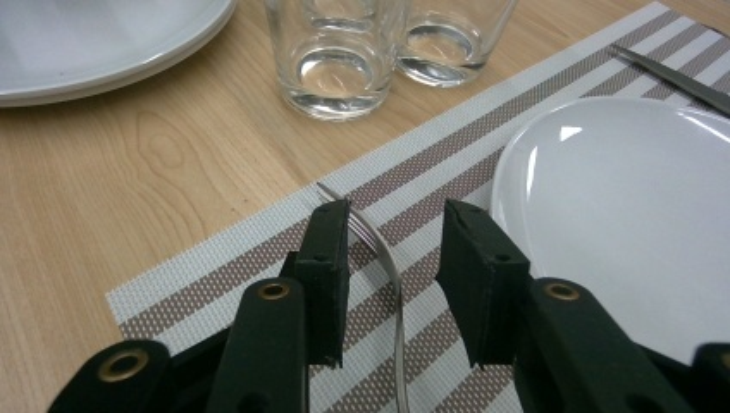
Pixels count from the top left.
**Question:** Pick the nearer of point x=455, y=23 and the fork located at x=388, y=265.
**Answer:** The fork located at x=388, y=265 sits closer.

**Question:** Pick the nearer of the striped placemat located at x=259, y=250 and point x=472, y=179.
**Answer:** The striped placemat located at x=259, y=250 sits closer.

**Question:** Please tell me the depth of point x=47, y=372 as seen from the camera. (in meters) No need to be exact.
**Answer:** That's 0.12 m.

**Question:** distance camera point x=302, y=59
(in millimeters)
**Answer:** Looks like 175 mm.

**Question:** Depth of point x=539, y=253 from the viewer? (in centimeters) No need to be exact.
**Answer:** 16 cm or so.

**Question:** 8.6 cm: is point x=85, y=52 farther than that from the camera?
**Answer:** yes

